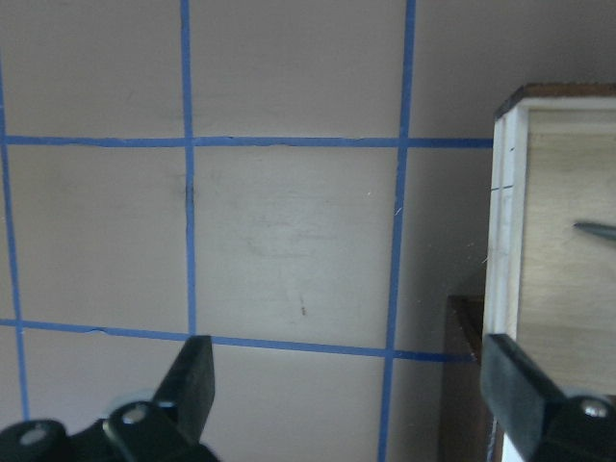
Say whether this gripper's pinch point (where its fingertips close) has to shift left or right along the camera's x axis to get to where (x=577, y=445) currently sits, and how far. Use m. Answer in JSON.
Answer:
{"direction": "right", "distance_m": 0.036}

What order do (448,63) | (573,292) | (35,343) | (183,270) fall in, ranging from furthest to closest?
(35,343) → (183,270) → (448,63) → (573,292)

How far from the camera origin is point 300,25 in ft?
1.546

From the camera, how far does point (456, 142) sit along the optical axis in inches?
18.44

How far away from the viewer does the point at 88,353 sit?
1.894 ft

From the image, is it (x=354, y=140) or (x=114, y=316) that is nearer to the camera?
(x=354, y=140)

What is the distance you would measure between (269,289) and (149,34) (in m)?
0.315

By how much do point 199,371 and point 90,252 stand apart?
490 mm

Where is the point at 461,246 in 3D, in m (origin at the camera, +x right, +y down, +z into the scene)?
(0.157, 0.018, 0.486)

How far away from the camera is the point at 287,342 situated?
0.534 m

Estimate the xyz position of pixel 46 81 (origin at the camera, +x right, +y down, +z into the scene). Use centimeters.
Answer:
(-31.4, -17.4, 52.3)

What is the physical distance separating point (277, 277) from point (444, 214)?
0.655ft

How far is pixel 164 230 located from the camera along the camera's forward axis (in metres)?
0.533

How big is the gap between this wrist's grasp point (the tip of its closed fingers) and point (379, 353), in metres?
0.380

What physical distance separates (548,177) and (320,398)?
13.93 inches

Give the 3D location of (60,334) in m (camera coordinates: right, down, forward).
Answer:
(-0.330, 0.135, 0.579)

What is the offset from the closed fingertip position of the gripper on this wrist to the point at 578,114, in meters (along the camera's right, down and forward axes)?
(0.177, -0.122, 0.162)

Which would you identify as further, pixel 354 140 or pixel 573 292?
pixel 354 140

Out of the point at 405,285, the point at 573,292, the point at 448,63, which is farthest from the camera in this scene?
the point at 405,285

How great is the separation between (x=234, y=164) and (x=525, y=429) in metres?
0.438

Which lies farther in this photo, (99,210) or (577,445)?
(99,210)

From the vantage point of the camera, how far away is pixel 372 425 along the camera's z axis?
0.536 metres

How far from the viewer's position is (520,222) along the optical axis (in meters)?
0.318

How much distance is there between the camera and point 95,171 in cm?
53.4

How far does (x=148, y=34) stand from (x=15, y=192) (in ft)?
0.850

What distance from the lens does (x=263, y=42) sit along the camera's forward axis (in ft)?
1.575

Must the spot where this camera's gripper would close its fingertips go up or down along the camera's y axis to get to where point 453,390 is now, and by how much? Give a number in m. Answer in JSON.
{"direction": "down", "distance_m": 0.117}
